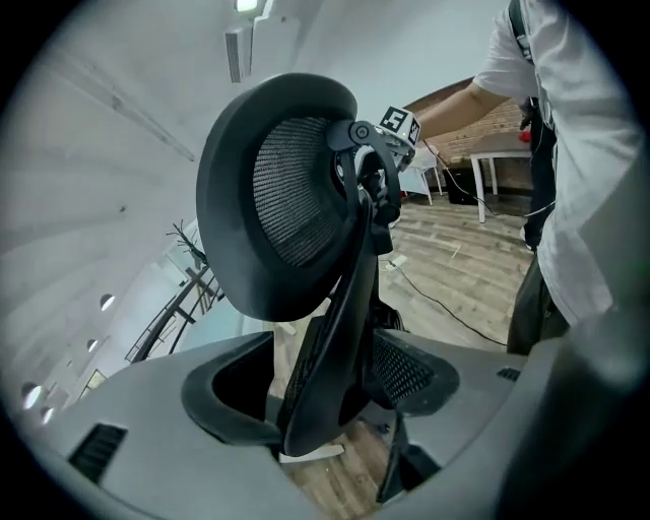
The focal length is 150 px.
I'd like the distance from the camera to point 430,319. 1055 millimeters
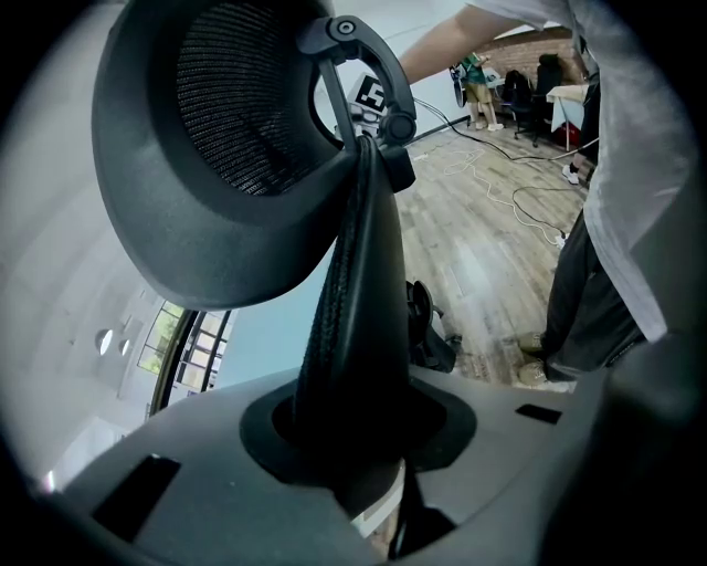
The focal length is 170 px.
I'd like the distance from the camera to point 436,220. 1624 millimeters
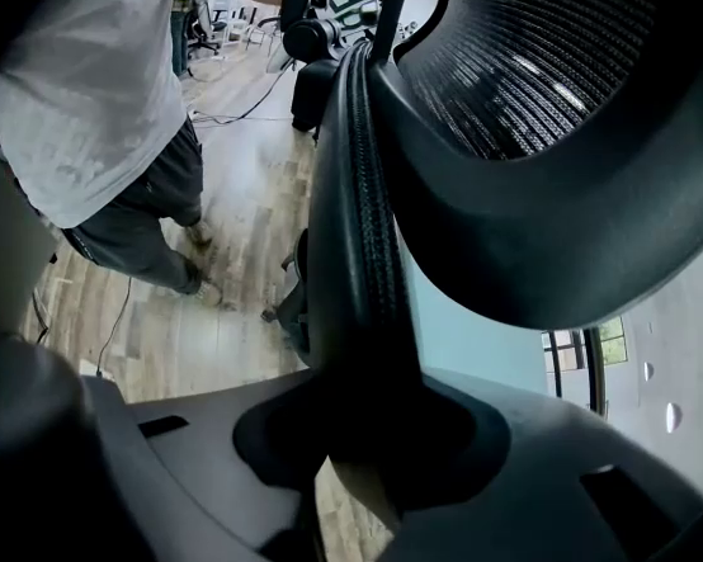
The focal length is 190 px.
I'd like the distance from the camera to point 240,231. 1122 millimeters
